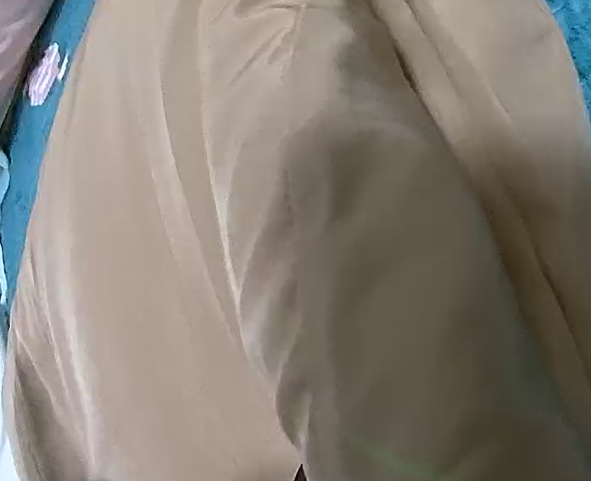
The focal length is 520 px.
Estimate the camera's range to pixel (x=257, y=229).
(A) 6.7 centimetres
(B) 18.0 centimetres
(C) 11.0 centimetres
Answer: (C)
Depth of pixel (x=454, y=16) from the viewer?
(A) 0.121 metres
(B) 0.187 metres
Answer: (A)
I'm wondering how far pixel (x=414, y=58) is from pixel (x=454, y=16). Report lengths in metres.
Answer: 0.015 metres
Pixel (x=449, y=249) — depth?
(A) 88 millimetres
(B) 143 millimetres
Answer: (A)
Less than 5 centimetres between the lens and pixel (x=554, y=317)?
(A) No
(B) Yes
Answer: (A)
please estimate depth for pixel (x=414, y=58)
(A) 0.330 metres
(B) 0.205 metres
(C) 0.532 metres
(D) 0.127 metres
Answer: (D)
